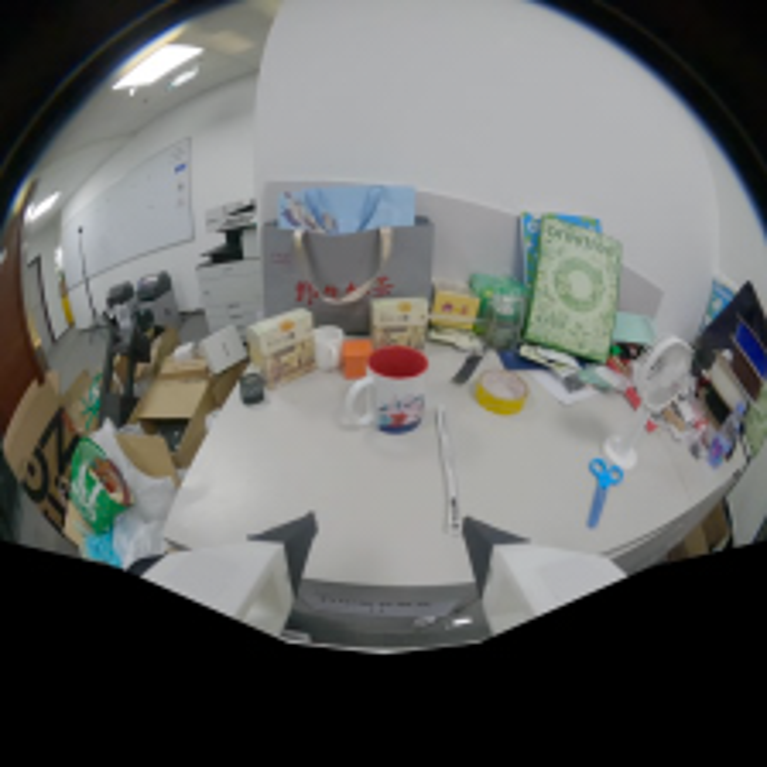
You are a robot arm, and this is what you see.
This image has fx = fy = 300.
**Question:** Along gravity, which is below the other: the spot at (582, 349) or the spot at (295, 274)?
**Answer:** the spot at (582, 349)

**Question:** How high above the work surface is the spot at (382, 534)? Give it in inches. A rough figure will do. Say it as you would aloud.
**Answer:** zero inches

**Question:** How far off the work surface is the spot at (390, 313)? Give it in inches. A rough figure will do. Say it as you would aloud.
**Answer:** four inches

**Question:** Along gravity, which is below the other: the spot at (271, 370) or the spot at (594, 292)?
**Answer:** the spot at (271, 370)

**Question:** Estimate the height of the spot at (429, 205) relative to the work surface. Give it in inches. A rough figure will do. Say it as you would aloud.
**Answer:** eleven inches

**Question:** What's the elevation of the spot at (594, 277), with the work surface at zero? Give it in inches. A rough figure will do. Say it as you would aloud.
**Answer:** eight inches

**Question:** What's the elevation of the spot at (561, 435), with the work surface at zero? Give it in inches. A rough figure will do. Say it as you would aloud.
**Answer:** zero inches

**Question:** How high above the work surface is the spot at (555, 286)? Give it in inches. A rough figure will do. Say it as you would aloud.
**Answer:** six inches

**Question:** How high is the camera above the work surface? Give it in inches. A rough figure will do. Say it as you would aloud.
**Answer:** twelve inches

